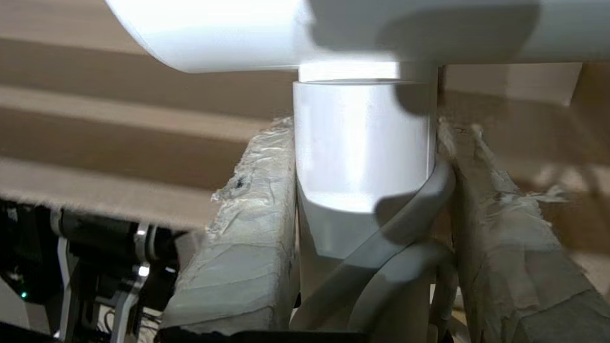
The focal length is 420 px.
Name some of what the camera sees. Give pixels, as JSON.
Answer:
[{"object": "white handle", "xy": [361, 142]}, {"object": "grey cord", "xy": [398, 226]}]

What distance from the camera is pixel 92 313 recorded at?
78.8 cm

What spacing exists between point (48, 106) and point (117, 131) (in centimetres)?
8.4

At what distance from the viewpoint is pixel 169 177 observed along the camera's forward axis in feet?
0.953

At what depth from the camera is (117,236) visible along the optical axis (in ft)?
2.292

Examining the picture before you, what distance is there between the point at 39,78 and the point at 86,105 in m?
0.084

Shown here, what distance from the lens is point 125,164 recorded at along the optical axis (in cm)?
30.3

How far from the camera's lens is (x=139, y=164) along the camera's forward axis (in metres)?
0.302

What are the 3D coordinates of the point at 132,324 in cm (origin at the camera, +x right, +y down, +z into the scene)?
(-30.8, 27.4, 78.1)

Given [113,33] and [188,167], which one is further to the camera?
[113,33]

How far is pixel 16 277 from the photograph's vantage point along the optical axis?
0.757 metres

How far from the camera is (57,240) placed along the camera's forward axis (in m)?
0.739

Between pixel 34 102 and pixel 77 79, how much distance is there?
46 mm

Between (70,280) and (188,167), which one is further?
(70,280)

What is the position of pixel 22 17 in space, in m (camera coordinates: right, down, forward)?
(-0.306, -0.168, 0.468)

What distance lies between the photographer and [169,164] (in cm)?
29.9

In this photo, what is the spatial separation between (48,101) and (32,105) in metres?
0.012

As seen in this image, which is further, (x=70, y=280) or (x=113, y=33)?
(x=70, y=280)
